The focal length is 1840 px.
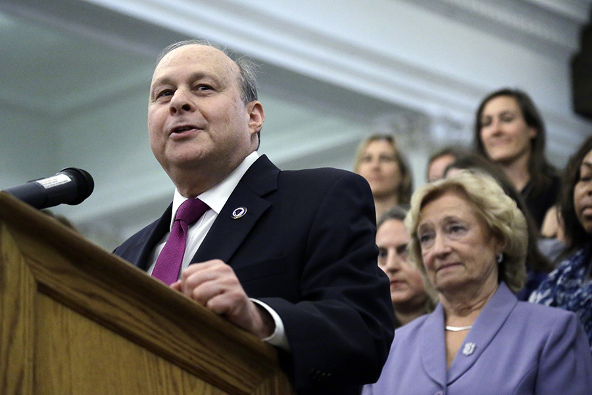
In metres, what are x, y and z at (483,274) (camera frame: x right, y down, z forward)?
(0.64, 0.27, 6.32)

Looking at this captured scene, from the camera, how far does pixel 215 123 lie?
168 inches

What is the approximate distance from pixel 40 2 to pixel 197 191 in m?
8.35

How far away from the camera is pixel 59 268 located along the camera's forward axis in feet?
9.00

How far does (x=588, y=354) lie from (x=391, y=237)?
2.14 metres

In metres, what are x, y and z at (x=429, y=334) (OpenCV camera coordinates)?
(0.45, 0.46, 6.14)

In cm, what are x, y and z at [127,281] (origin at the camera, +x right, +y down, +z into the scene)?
(-26, 13, 284)

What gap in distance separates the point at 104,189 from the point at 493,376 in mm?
18115

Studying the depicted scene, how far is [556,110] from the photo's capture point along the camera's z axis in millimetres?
18187

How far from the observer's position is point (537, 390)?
540cm

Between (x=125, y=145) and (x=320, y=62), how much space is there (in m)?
7.96

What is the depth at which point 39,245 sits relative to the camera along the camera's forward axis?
8.85ft

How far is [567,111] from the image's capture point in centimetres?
1870

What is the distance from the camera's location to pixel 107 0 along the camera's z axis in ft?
40.8

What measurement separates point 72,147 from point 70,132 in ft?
0.86

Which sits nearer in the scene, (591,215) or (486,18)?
(591,215)

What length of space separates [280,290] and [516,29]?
13.7 m

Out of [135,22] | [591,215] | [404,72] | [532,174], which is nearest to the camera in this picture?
[591,215]

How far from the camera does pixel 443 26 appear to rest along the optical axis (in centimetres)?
1611

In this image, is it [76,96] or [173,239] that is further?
[76,96]

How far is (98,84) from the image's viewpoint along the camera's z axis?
2066 cm

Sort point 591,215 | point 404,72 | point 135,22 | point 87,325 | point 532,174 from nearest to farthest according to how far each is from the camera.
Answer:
1. point 87,325
2. point 591,215
3. point 532,174
4. point 135,22
5. point 404,72
